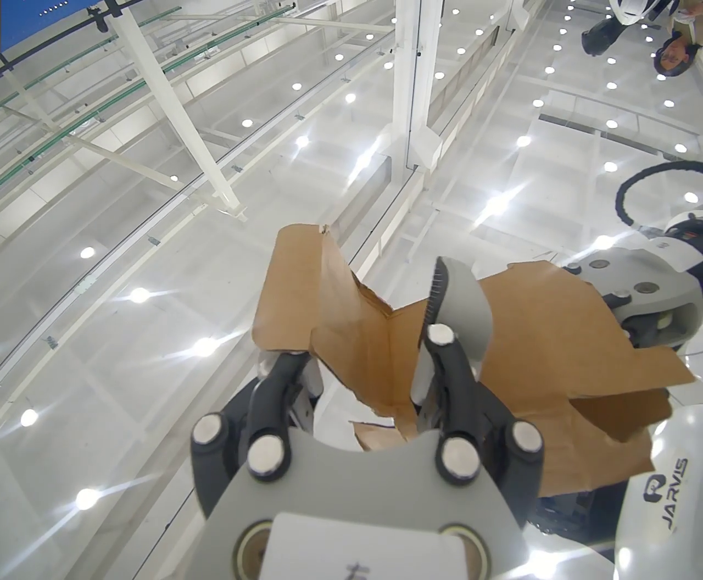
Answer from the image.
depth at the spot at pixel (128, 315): 11.2 ft
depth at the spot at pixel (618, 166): 12.4 ft
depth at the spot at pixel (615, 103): 13.4 ft
